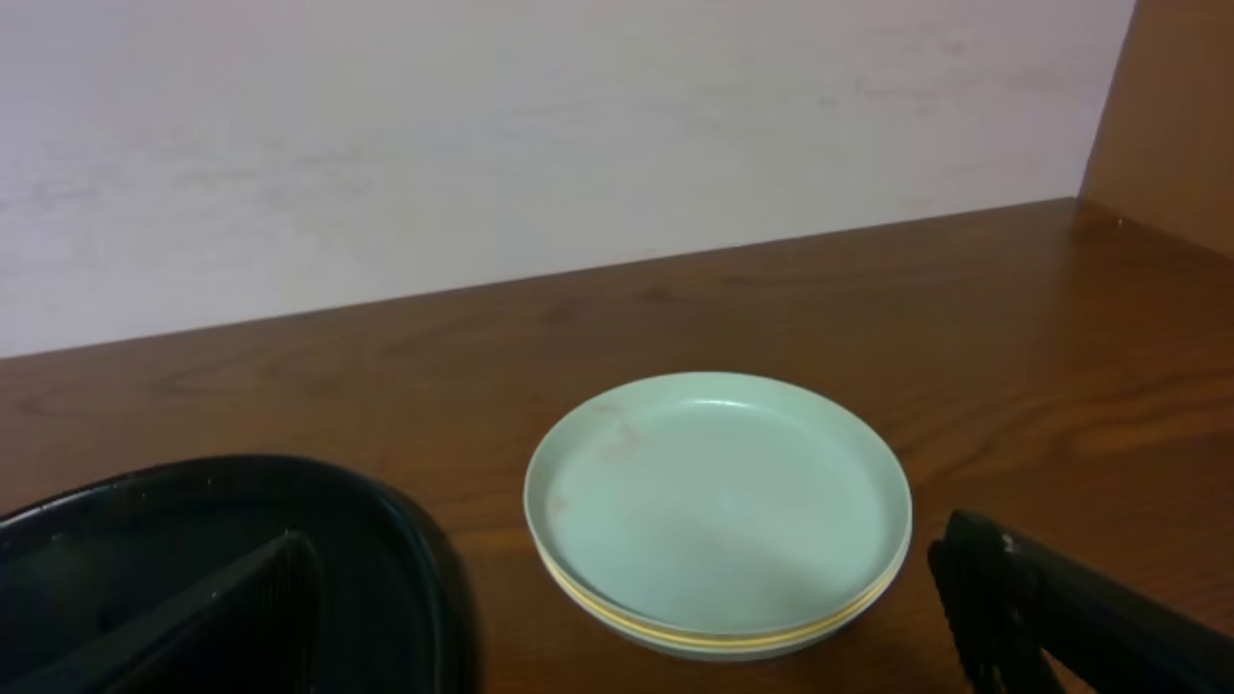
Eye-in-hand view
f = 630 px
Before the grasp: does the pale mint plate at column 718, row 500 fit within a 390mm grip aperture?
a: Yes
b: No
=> a
